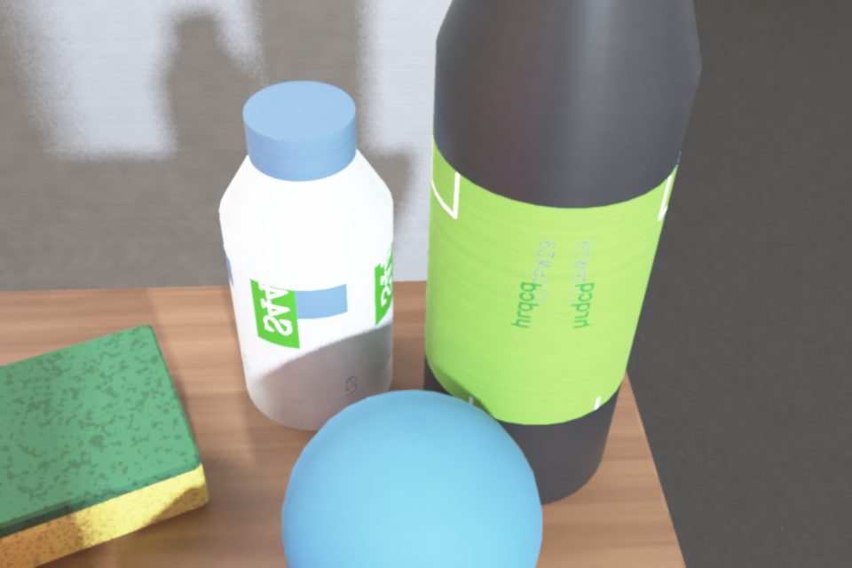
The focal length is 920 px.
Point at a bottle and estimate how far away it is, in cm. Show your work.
Location: (309, 257)
Edges: (227, 258), (392, 253)
Apparent size = √((392 − 227)² + (258 − 253)²) = 165 px
Physical size ≈ 4.8 cm
Depth = focal length × physical size ÷ apparent size = 920 × 4.8 ÷ 165 = 26.8 cm
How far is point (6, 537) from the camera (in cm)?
24.9
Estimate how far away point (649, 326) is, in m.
1.644
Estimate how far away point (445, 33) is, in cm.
20.3
